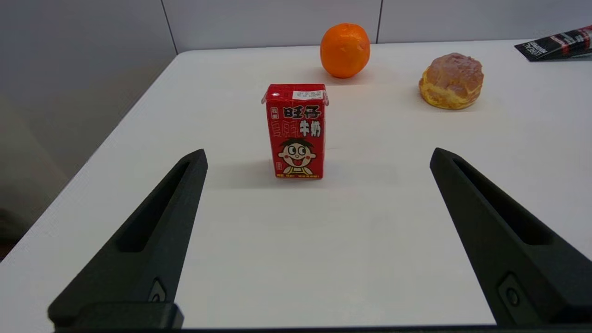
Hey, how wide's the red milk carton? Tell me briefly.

The red milk carton: about 4.8 cm.

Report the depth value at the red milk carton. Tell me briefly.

I'd say 26.1 cm.

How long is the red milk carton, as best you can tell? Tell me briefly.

About 8.9 cm.

